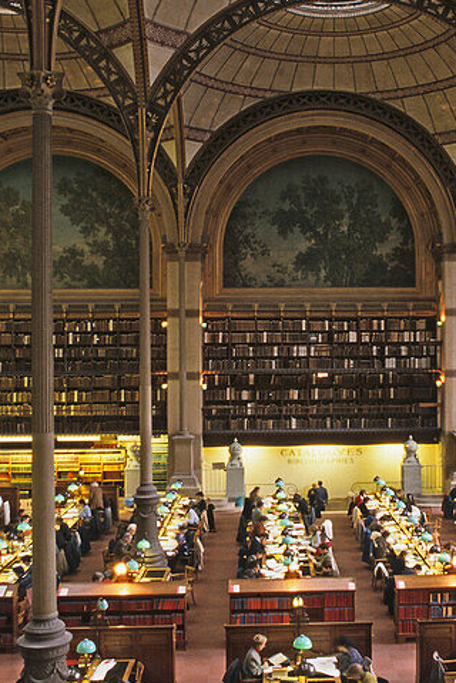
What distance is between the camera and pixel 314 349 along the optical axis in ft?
89.1

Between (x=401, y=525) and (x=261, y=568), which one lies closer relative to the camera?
(x=261, y=568)

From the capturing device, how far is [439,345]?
27.0 metres

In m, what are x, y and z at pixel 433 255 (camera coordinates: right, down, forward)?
(6.33, -2.65, 26.88)

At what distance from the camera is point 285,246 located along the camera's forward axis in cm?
2756

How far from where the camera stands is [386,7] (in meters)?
22.4

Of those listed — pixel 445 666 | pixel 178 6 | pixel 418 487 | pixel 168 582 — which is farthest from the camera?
pixel 418 487

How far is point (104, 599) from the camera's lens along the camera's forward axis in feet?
48.3

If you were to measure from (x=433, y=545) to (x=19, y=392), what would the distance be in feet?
49.7

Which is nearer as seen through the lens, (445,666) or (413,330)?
(445,666)

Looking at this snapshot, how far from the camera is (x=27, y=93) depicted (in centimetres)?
1045

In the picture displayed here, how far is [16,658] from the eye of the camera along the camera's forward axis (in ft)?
50.6

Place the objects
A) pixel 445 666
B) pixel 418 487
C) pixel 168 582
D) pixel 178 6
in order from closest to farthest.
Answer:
1. pixel 445 666
2. pixel 168 582
3. pixel 178 6
4. pixel 418 487

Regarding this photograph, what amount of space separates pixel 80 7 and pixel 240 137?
306 inches

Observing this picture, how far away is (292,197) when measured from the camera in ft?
90.3

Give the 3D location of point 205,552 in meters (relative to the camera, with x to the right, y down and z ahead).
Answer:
(-0.49, 5.07, 21.62)

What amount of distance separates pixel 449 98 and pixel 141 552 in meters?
15.3

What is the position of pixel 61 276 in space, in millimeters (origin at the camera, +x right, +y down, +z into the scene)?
(-5069, -2014, 28319)

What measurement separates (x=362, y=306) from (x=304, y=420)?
3.96 meters

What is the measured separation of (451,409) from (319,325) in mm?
4722

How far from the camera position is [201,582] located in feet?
62.7

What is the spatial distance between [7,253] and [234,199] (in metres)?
7.24
